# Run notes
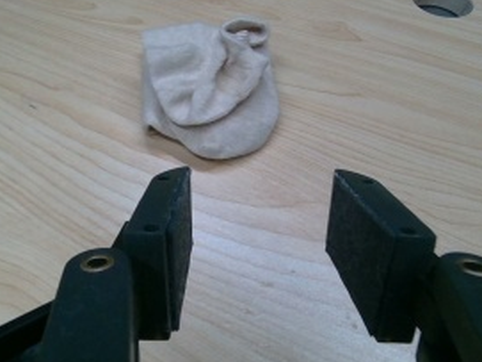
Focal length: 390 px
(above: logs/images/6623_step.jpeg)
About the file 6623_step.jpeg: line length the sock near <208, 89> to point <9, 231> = 131 mm
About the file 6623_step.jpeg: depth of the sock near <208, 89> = 219 mm
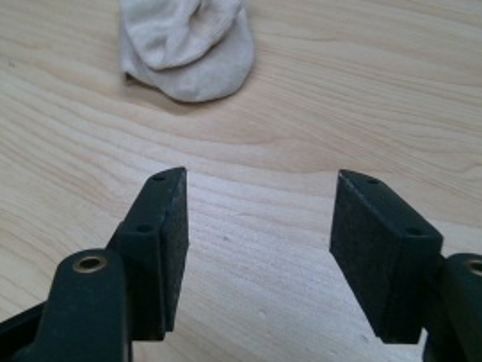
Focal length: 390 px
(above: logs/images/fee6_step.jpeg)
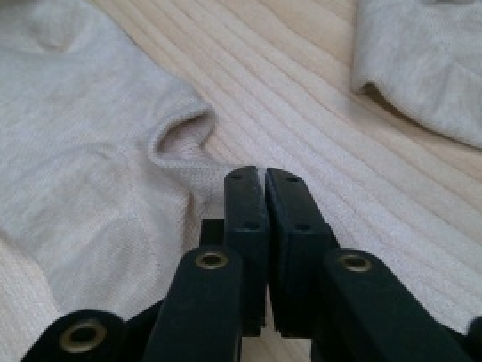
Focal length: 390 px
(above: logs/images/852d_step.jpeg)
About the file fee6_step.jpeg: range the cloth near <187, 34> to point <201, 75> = 25 mm
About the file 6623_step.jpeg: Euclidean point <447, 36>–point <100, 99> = 266 mm
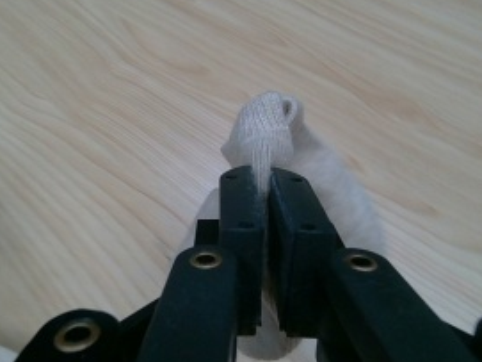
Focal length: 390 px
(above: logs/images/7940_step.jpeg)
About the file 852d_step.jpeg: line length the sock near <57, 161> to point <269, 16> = 108 mm
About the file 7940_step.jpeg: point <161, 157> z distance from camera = 236 mm
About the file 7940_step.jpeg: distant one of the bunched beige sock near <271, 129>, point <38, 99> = point <38, 99>
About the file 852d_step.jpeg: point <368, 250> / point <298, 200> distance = 49 mm
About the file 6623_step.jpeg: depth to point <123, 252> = 73 mm
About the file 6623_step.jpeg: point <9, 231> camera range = 197 mm
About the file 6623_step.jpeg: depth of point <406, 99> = 263 mm
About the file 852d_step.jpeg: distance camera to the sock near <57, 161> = 118 mm
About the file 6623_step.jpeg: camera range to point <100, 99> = 257 mm
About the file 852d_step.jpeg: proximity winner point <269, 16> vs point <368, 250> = point <368, 250>
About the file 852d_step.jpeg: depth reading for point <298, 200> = 89 mm
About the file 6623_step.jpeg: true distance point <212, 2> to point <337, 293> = 262 mm
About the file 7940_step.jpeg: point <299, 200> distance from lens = 90 mm
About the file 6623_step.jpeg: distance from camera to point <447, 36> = 307 mm
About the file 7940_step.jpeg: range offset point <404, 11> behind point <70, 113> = 58 mm
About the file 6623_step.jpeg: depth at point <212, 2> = 330 mm
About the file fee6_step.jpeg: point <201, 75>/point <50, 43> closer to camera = point <201, 75>
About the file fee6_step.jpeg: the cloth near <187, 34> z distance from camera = 222 mm
